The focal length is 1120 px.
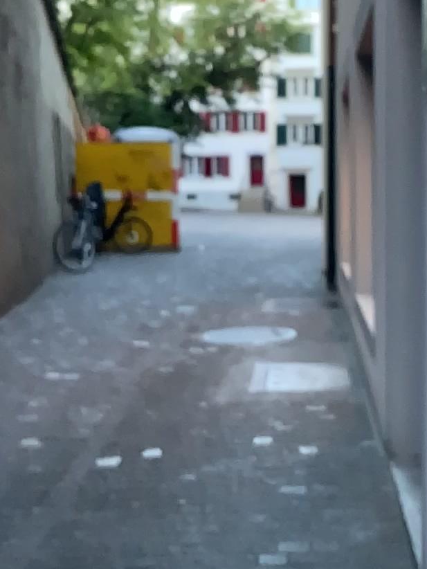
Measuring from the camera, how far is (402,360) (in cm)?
395

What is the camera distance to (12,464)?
15.2 feet

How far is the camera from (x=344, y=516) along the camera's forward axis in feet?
12.7

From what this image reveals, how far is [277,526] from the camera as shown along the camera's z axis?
3.81 m
